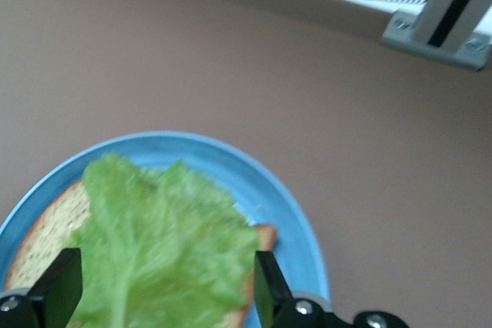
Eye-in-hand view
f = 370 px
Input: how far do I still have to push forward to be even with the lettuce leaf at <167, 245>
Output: About 2.7 centimeters.
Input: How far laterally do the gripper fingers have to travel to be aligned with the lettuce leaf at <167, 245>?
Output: 0.3 centimeters to the left.
